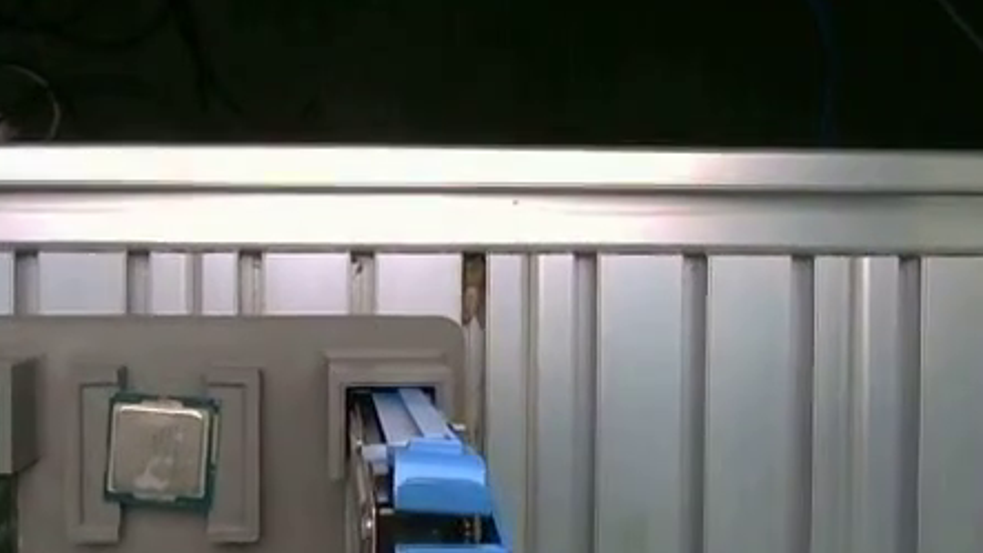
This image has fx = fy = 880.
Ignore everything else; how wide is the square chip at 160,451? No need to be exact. roughly 0.03 m
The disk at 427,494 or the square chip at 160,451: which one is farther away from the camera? the square chip
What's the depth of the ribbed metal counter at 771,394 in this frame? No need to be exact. roughly 0.32 m
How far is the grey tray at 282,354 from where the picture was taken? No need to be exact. roughly 0.30 m
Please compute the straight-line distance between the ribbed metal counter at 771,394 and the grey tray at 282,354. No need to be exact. roughly 0.18 m
